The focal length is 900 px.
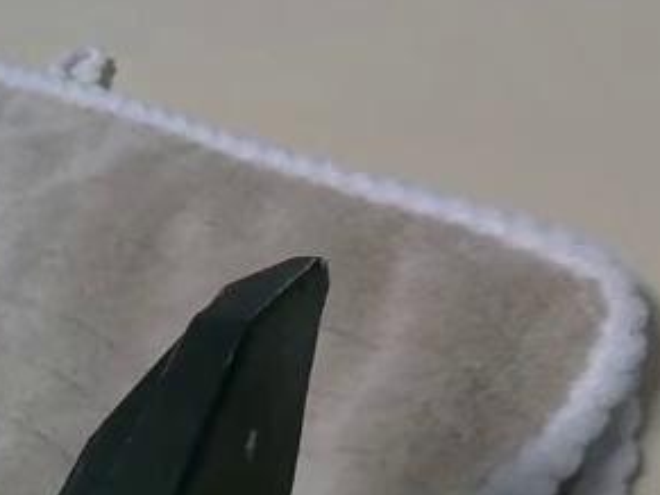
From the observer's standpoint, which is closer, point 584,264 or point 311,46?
point 584,264

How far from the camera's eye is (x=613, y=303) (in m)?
0.194

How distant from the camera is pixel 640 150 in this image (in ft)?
0.741

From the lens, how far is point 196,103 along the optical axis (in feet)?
1.002

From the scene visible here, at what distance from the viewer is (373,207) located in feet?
0.784

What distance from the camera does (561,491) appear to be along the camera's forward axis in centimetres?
17.0

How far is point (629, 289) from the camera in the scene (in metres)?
0.195

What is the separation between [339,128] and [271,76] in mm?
45

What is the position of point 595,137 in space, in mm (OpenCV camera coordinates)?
(72, -30, 235)

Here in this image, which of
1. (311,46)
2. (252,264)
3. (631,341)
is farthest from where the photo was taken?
(311,46)

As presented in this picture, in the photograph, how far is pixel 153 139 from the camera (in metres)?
0.291

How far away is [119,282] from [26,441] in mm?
48

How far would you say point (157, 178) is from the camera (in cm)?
27.6

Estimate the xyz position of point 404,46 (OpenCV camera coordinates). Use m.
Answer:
(0.025, -0.066, 0.293)

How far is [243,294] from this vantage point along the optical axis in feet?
0.365

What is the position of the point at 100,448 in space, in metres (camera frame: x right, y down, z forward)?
(-0.021, 0.019, 0.089)

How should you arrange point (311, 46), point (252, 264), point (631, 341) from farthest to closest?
point (311, 46)
point (252, 264)
point (631, 341)

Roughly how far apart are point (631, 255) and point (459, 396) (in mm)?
54

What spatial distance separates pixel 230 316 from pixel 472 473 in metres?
0.091

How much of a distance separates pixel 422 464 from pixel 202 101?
165 millimetres

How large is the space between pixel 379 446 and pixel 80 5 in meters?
0.270

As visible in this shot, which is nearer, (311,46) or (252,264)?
(252,264)

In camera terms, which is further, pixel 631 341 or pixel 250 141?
pixel 250 141
